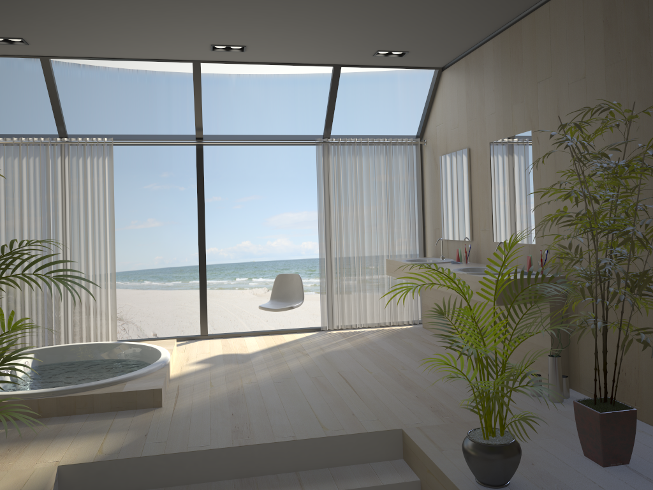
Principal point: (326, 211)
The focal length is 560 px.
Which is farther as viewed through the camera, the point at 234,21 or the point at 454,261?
the point at 454,261

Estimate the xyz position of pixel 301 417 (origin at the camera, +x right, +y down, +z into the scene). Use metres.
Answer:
(-0.15, 1.27, 3.47)

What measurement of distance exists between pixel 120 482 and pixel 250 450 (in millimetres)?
676

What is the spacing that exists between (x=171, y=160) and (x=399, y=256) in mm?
10992

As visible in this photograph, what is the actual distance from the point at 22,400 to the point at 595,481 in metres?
3.29

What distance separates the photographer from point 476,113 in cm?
515

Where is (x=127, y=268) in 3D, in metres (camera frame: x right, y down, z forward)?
(-5.39, 1.55, 15.27)

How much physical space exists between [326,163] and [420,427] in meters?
3.43

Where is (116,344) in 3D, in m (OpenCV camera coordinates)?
(-1.90, 1.20, 5.09)

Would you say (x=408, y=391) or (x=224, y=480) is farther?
(x=408, y=391)

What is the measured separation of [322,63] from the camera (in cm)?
556

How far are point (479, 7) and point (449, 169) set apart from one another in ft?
6.09

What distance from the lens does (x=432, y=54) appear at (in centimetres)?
536

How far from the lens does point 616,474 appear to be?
2.59 meters

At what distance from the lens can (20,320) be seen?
208 centimetres

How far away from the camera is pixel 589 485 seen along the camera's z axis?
2.49 metres

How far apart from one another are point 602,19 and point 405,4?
1.33 m

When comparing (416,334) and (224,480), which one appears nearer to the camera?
(224,480)

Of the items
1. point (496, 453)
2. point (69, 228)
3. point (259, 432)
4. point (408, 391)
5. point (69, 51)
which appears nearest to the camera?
point (496, 453)

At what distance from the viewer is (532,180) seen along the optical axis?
4283 millimetres

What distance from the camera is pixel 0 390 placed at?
417 centimetres

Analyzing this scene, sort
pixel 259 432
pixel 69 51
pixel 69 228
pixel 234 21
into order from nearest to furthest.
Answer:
pixel 259 432
pixel 234 21
pixel 69 51
pixel 69 228

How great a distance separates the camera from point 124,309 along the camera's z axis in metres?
15.2
